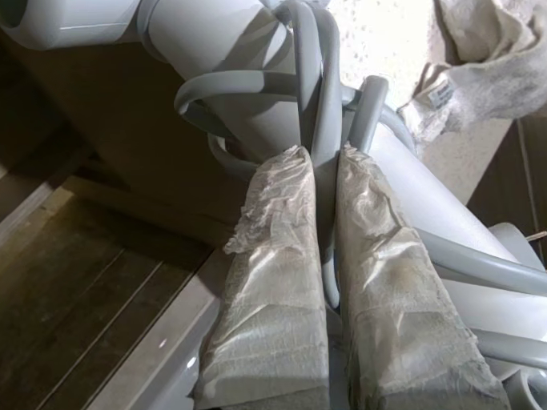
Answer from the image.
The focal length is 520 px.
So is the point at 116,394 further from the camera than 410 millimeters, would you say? yes
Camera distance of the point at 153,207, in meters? 0.635 meters
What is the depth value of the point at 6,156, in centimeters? 79.3 centimeters
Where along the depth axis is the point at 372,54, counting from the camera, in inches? 13.6 inches
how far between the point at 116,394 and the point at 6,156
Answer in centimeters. 43.8 centimeters
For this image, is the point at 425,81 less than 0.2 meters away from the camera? no
